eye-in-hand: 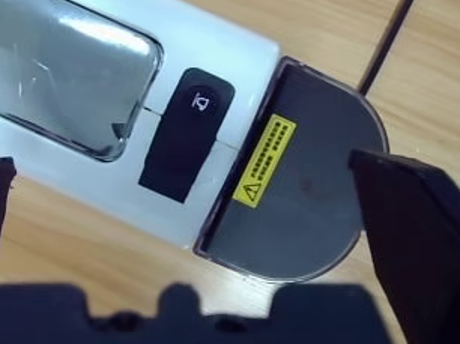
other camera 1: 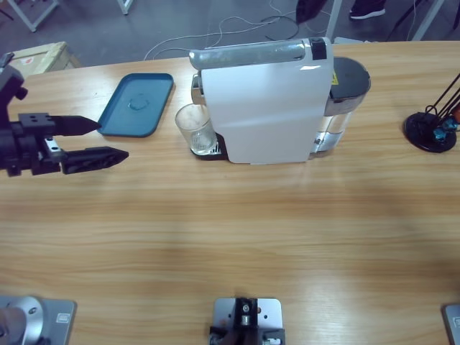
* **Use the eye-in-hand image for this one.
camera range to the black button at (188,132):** 16.2 centimetres
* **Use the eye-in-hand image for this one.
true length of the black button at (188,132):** 4.8 centimetres
